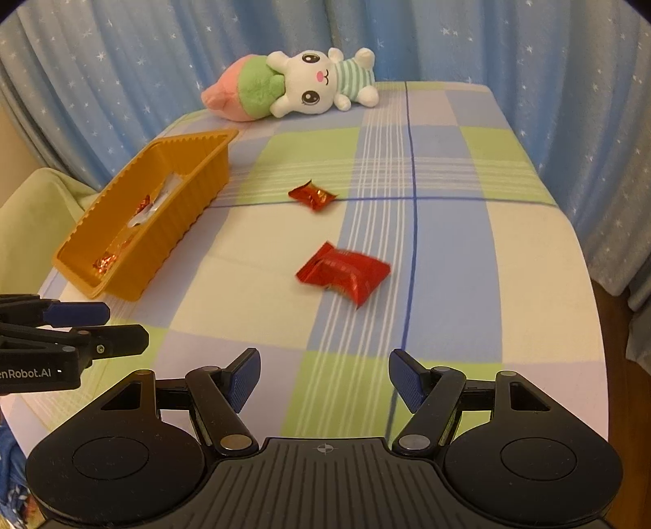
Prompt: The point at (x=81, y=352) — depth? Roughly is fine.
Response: 11cm or so.

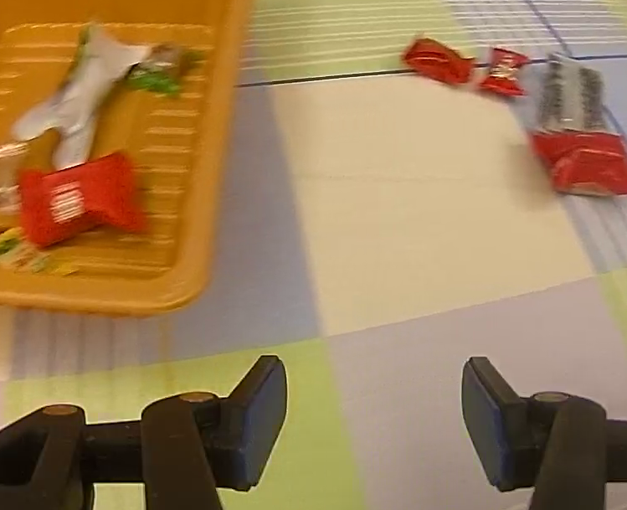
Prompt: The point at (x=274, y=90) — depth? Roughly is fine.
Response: 37cm or so.

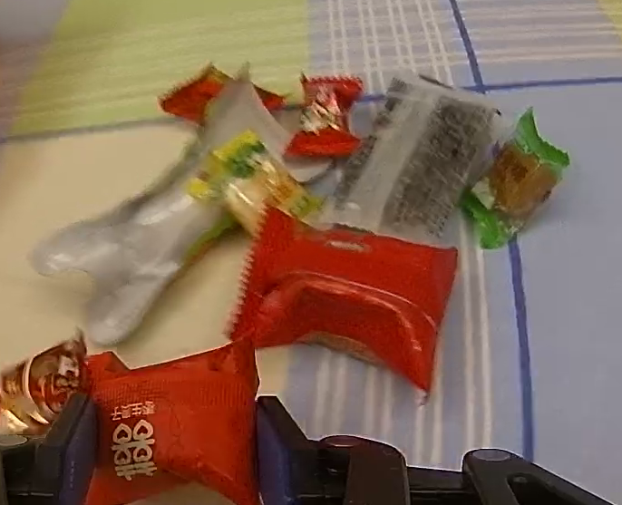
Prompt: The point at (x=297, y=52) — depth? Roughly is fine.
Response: 30cm or so.

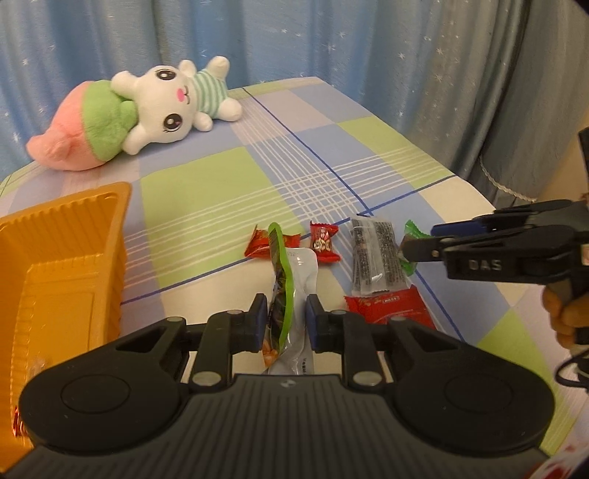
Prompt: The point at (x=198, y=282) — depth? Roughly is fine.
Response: 23cm or so.

